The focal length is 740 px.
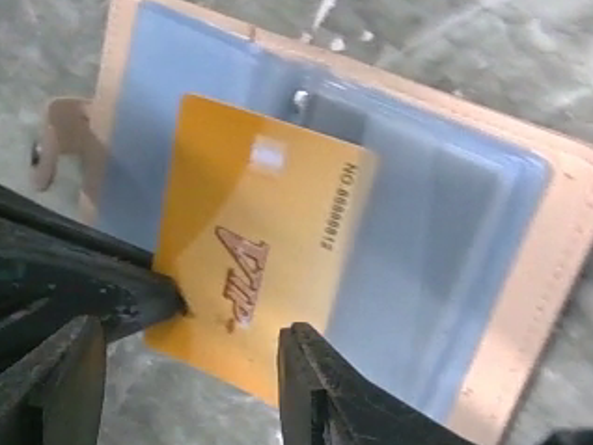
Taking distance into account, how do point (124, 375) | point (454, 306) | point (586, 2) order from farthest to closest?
point (124, 375) → point (454, 306) → point (586, 2)

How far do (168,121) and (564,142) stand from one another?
11.3cm

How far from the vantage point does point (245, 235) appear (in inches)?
7.91

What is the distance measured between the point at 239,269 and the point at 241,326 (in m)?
0.018

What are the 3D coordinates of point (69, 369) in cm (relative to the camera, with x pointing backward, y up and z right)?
(-10.9, -2.3, -3.5)

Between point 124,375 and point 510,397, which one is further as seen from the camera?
point 124,375

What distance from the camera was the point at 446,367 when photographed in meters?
0.192

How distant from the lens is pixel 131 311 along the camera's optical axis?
20.3 centimetres

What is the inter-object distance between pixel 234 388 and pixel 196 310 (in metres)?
0.037

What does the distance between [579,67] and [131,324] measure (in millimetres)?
131

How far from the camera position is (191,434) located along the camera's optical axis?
0.251 meters

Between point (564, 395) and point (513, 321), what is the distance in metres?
0.021

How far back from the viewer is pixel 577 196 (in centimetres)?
16.8

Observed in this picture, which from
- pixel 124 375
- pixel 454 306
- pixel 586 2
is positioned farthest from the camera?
pixel 124 375

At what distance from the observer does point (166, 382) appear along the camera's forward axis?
254mm

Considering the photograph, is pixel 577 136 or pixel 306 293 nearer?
pixel 577 136

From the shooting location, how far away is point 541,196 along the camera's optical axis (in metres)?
0.173

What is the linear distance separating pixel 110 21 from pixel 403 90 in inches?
4.15

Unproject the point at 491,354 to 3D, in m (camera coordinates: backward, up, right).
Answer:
(-0.185, -0.033, 0.047)

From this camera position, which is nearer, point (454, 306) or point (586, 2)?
point (586, 2)

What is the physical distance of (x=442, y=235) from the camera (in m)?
0.186

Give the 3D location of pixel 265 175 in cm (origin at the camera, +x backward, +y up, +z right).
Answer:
(-19.2, 1.2, -0.8)

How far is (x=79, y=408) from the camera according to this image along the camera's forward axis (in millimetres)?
114
